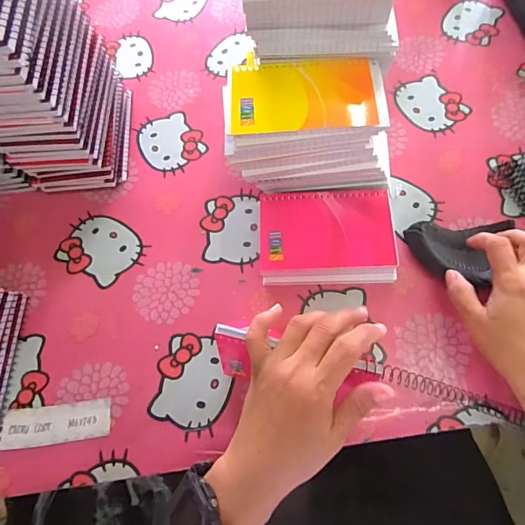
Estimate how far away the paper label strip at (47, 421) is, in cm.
36.5
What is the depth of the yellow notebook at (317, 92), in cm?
37.0
